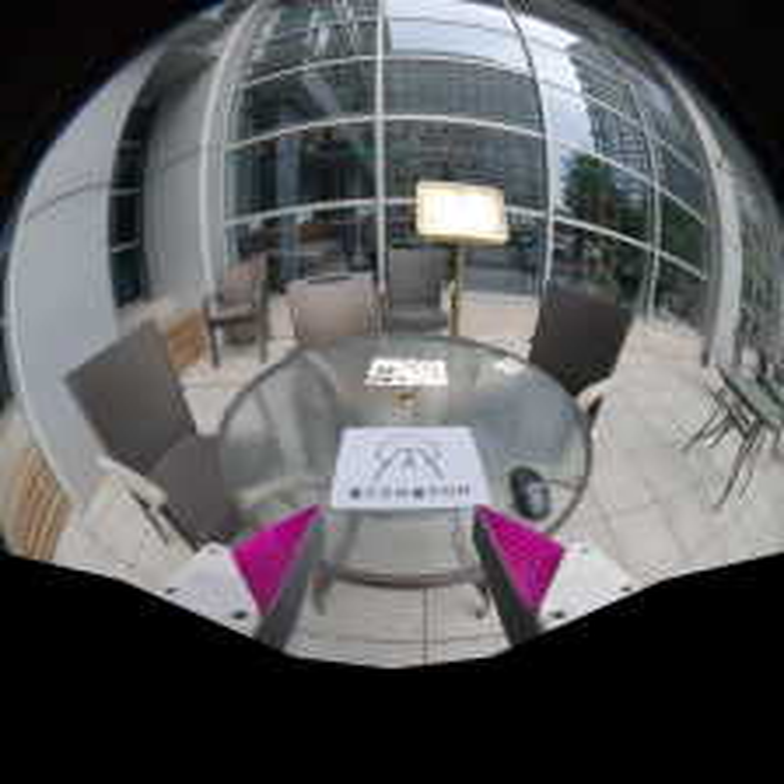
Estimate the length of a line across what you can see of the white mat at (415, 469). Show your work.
Physical size ~ 26.4 cm
Opposite edges: (337, 469), (481, 469)
Size in pixels = 481 - 337 = 144 px
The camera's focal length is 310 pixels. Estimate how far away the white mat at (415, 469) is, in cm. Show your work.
Depth = focal length * physical size / size in pixels = 310 * 26.4 / 144 = 56.8 cm
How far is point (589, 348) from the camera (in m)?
1.220
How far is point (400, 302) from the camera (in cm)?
284.1
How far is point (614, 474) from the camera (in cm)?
141.9
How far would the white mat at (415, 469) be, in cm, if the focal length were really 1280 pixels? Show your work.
Depth = focal length * physical size / size in pixels = 1280 * 26.4 / 144 = 234.7 cm
